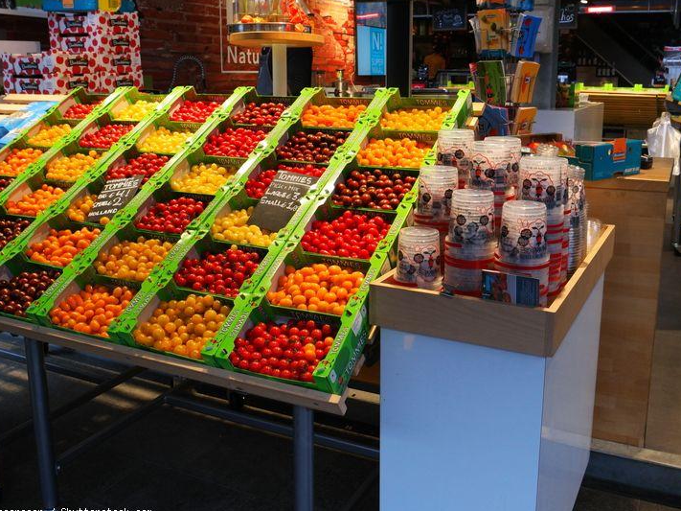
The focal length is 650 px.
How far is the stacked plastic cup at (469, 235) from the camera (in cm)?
169.0
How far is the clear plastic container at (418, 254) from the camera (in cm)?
177.8
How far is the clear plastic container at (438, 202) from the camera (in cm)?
192.6
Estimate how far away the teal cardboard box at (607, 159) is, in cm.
285.7
